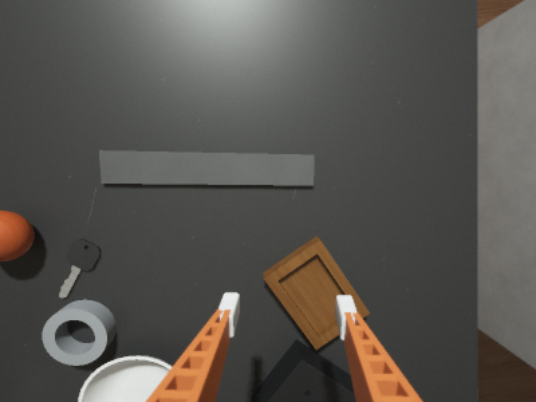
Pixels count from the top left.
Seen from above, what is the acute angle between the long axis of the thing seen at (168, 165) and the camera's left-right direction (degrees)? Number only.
1
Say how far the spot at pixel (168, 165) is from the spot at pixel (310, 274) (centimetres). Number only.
15.6
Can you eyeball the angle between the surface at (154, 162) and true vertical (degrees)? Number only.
90
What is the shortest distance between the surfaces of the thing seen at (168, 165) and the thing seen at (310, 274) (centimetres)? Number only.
4.7
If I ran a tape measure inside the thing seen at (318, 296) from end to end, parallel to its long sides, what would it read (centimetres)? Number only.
6.8
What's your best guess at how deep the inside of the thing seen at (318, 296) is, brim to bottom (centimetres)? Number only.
0.8
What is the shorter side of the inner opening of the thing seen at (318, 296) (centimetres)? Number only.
4.3
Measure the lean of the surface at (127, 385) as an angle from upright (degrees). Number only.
90
